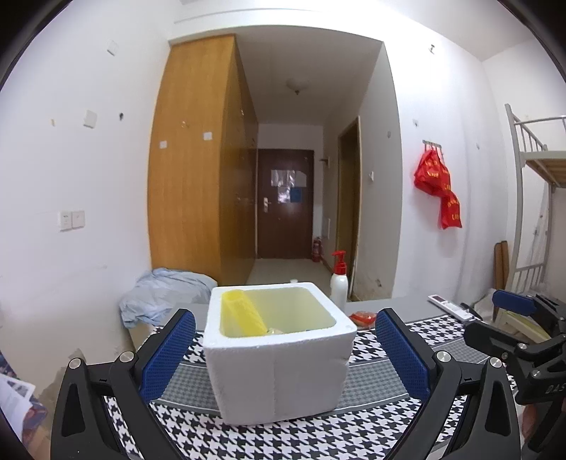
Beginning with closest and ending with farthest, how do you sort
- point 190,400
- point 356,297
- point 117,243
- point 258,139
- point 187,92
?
point 190,400, point 117,243, point 187,92, point 356,297, point 258,139

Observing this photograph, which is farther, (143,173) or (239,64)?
(239,64)

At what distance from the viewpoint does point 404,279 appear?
4.806 feet

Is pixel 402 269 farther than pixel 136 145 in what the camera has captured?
Yes

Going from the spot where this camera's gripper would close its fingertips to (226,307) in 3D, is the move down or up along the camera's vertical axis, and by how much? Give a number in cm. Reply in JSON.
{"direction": "down", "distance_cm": 5.6}

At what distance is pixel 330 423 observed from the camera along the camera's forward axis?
0.784ft

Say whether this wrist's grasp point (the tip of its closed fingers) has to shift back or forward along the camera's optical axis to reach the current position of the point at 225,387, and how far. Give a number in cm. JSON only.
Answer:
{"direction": "forward", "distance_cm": 8.5}

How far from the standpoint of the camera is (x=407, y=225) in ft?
4.546

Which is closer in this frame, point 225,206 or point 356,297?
point 225,206

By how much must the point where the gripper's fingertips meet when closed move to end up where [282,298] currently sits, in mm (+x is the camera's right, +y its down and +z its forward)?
(-4, 55, 237)

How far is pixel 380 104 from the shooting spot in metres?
1.474

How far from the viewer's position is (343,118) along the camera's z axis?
8.162ft

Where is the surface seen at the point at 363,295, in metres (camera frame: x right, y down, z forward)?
(0.787, 0.495, 2.039)

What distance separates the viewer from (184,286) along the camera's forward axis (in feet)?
4.254

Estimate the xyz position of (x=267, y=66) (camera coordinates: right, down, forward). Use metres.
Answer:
(-0.191, -1.950, 1.766)

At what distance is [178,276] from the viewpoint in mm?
1399

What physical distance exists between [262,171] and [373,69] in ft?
8.896

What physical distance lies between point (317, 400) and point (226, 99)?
1.740 m

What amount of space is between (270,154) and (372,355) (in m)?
3.907

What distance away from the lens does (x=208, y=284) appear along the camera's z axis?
4.634 feet

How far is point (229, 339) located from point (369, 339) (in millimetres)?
375

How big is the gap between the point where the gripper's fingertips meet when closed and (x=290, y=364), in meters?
0.136

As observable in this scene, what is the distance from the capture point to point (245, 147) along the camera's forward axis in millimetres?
2405

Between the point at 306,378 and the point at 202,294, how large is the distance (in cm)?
121.3

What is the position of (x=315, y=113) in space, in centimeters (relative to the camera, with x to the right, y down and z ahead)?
(51.0, -218.4, 310.3)

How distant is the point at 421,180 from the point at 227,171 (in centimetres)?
144.3

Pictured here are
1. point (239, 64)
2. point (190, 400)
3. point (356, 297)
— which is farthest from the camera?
point (356, 297)
